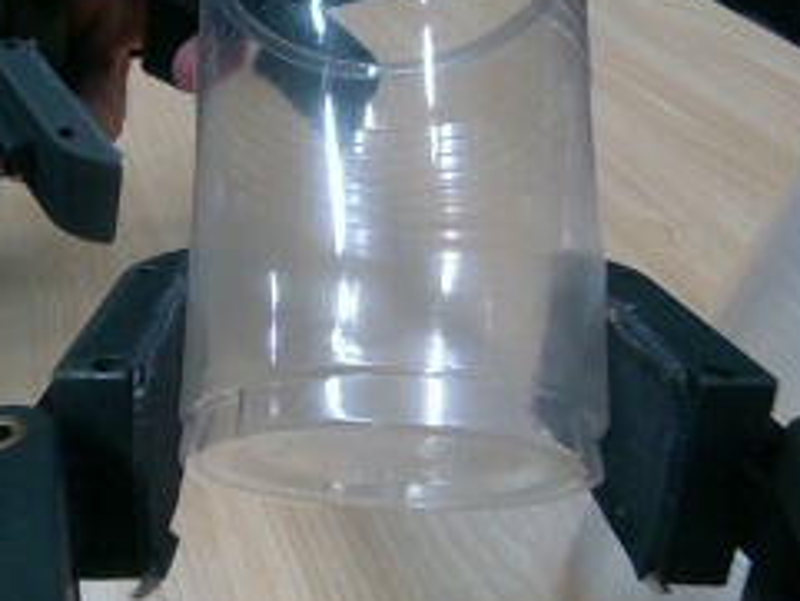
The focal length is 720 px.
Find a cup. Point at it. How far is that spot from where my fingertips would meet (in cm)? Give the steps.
Where the fingertips would meet: pixel (361, 316), depth ≈ 11.2 cm
Cup: pixel (396, 383), depth ≈ 6.8 cm
Ahead = object depth − fingertip depth = 6.8 − 11.2 = -4.4 cm
Right of the fingertips ≈ 0.0 cm
Down from the fingertips ≈ 0.4 cm
Straight-line distance = √(ahead² + right² + down²) = √((-4.4)² + 0.0² + 0.4²) = 4.4 cm
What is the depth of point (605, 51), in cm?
48.4
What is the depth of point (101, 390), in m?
0.069
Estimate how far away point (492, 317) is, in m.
0.072
